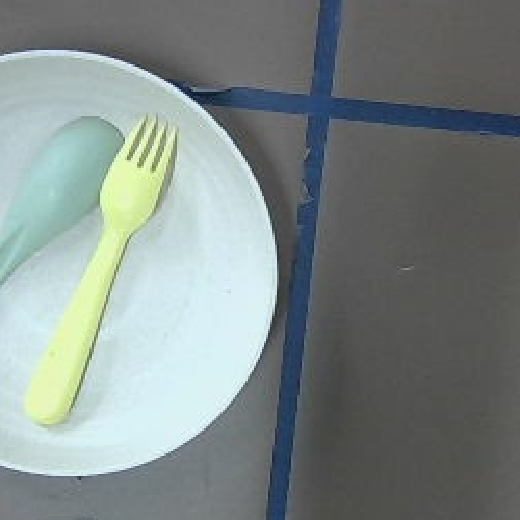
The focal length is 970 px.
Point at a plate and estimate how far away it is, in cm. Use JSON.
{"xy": [184, 333], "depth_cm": 47.5}
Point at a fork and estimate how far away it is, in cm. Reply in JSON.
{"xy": [138, 175], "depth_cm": 44.4}
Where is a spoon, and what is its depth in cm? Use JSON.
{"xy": [59, 188], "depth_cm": 44.6}
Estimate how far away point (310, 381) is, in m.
0.483
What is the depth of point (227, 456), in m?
0.490
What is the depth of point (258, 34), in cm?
44.9
